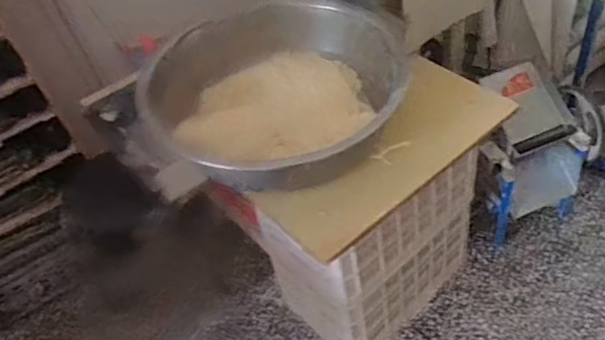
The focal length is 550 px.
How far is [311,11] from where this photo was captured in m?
1.34

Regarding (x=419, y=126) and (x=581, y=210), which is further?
(x=581, y=210)

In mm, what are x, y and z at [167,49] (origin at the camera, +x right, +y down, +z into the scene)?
(-273, -247, 1177)

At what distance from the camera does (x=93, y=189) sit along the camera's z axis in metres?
1.61

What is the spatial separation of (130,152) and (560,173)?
119.9cm

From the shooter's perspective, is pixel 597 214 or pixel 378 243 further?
pixel 597 214

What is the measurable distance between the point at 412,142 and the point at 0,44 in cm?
103.2

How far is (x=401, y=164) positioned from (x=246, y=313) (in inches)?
29.10

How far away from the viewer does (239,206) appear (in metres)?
1.74

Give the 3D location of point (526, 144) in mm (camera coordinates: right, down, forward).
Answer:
(636, -72, 1499)

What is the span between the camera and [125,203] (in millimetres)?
1681

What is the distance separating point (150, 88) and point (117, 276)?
0.82 m

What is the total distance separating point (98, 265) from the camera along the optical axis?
68.77 inches

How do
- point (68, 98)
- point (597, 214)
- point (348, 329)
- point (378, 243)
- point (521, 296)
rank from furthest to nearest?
point (68, 98) → point (597, 214) → point (521, 296) → point (348, 329) → point (378, 243)

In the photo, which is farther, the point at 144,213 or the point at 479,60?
the point at 479,60

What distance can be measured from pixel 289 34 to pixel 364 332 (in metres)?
0.77

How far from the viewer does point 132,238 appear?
69.07 inches

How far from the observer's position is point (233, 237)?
5.792ft

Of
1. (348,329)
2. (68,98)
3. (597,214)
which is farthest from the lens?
(68,98)

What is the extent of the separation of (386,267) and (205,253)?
0.70 metres

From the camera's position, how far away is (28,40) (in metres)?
1.68

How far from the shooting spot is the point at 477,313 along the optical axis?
1.51 metres

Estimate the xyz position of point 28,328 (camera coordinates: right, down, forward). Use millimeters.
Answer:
(-789, 463, 1681)
